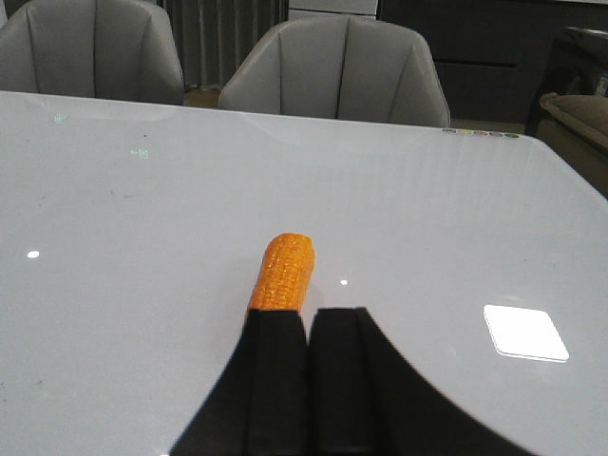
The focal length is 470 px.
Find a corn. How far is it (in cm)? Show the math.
Location: (288, 263)
Endpoints: (261, 267), (308, 281)
Span in the image = √((308 - 261)² + (281 - 267)²) = 49 px
Physical span ≈ 4.0 cm
Depth = focal length · physical span / span in the image = 470 · 4.0 / 49 = 38.4 cm
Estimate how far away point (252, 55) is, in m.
1.00
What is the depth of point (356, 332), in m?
0.11
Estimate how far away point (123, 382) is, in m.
0.32
